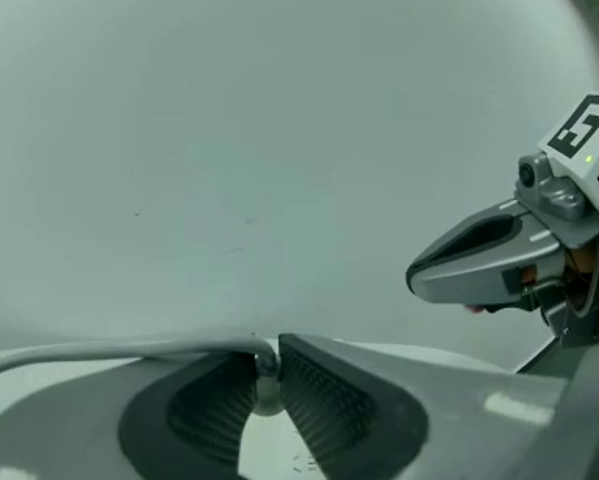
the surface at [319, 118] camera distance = 15.3 inches
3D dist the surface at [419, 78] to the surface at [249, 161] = 15.9 inches
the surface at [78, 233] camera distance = 12.5 inches
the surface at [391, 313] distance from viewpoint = 20.6 inches
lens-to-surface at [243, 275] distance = 16.7 inches
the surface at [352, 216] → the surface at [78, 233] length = 20.3 inches
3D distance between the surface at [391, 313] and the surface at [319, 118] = 17.3 inches
